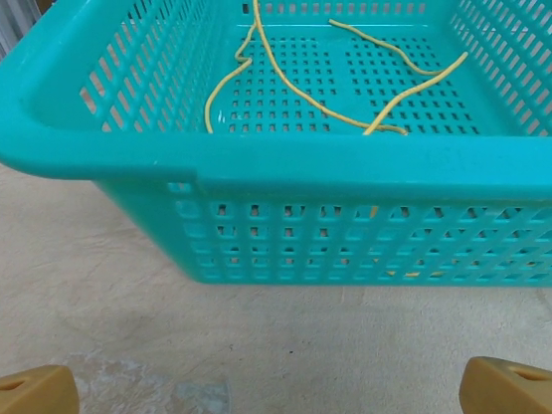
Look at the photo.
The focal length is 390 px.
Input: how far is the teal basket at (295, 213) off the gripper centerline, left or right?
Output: Right 10 mm
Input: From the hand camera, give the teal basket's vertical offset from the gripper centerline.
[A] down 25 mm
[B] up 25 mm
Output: B
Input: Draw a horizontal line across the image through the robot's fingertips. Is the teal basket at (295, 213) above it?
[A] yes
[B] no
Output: A
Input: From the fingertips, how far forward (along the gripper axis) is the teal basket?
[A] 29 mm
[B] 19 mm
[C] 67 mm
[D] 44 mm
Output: D
